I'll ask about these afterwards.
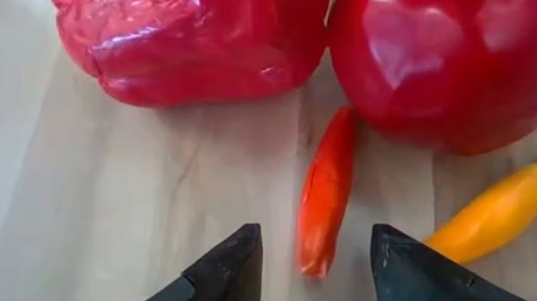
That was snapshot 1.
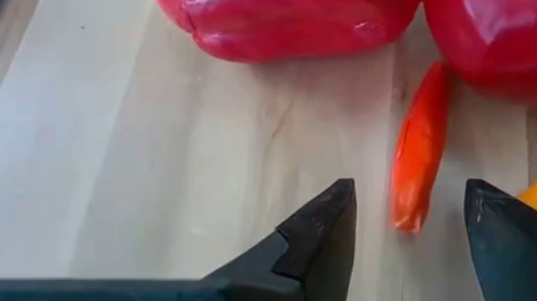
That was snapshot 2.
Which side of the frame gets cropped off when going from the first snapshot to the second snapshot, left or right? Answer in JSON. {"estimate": "right"}
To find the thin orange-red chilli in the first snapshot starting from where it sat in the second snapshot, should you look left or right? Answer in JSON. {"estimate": "left"}
